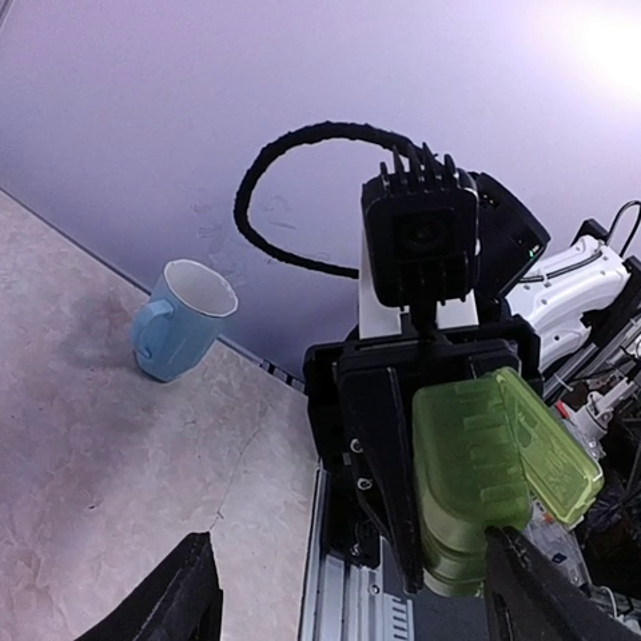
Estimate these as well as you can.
sideways offset of the pale blue mug at (179, 323) from fingertips (cm; positive means right):
-15.4
end effector advance needed to reach the pale blue mug at (179, 323) (cm):
31.5
